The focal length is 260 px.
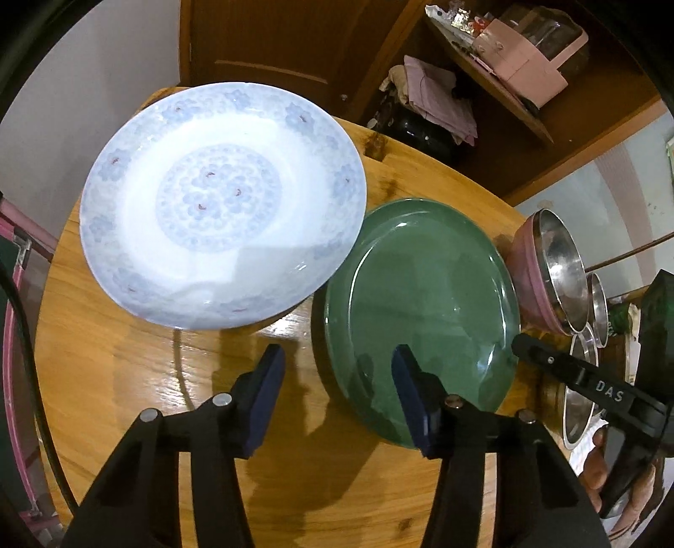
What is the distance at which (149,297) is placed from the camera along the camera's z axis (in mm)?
106

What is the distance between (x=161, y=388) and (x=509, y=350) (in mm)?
253

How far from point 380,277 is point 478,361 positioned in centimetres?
10.6

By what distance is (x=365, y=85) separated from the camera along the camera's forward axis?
0.869 m

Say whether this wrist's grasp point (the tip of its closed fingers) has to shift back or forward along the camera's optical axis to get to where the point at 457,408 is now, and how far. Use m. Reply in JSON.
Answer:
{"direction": "back", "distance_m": 0.059}

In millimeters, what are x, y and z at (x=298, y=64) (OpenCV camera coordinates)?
(-160, -952, 803)

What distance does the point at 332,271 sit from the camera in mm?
128

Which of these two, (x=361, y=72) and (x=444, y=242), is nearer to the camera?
(x=444, y=242)

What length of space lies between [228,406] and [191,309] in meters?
0.061

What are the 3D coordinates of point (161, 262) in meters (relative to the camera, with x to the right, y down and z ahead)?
(-0.098, -0.014, 0.123)

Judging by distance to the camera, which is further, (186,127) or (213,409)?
(186,127)

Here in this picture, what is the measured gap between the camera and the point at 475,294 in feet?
0.612

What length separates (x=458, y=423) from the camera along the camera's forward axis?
6.5cm

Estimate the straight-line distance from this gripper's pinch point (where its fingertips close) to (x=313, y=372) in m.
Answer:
0.025

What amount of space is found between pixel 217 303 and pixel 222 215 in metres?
0.057

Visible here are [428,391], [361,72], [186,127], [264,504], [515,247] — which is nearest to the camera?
[428,391]

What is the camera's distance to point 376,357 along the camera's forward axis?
0.151 m

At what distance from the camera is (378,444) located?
146 millimetres

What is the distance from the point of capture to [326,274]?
12.7 centimetres

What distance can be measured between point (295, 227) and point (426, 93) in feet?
2.545

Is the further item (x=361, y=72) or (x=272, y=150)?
(x=361, y=72)

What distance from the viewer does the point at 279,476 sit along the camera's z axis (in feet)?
0.403

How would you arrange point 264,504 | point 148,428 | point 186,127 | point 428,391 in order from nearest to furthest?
point 148,428, point 428,391, point 264,504, point 186,127

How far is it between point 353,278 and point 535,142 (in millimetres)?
685

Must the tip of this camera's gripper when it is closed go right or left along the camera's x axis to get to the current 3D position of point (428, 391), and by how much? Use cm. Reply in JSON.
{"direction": "right", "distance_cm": 3.3}

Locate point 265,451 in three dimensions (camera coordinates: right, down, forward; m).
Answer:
(-0.041, 0.095, 0.125)

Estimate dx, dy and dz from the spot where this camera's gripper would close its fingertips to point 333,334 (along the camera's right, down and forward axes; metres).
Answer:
(-0.001, -0.010, 0.006)
